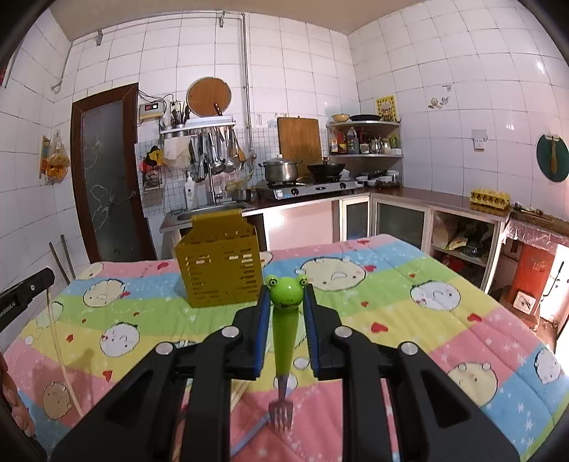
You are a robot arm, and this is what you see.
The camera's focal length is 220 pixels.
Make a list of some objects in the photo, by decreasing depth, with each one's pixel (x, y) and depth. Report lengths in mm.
- rectangular wooden cutting board: [299, 139], 1879 mm
- yellow bowl: [341, 118], 1857 mm
- stainless steel pot: [238, 194], 1686 mm
- black wok: [322, 170], 1634 mm
- metal ladle: [233, 163], 1615 mm
- white plastic bottle: [191, 195], 1539 mm
- metal ladle: [217, 165], 1533 mm
- stainless steel pot: [276, 170], 1481 mm
- round wooden cutting board: [202, 96], 1410 mm
- silver gas stove: [277, 192], 1383 mm
- yellow plastic basket: [218, 259], 372 mm

